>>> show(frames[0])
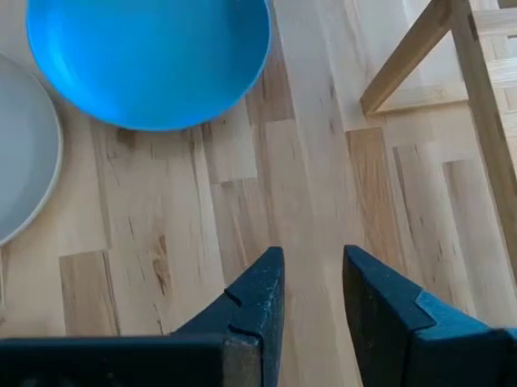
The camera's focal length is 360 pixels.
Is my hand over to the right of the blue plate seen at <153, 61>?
Yes.
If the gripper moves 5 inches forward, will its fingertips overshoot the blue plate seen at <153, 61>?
No.
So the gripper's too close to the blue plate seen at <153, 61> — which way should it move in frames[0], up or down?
Down.
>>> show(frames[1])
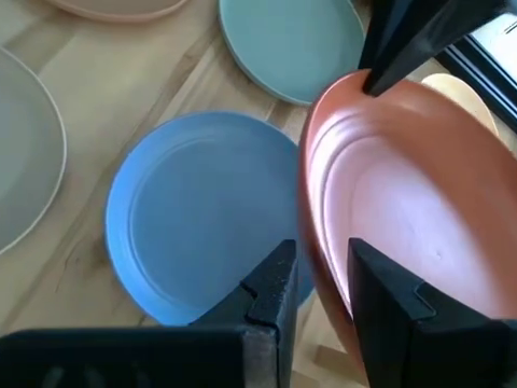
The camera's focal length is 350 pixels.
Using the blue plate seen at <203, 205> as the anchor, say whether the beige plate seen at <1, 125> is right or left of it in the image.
Left.
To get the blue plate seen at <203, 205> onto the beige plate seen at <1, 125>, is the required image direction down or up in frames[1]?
Up.
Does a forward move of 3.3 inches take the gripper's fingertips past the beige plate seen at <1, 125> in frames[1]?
No.
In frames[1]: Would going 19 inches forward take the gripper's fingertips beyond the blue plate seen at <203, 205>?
Yes.
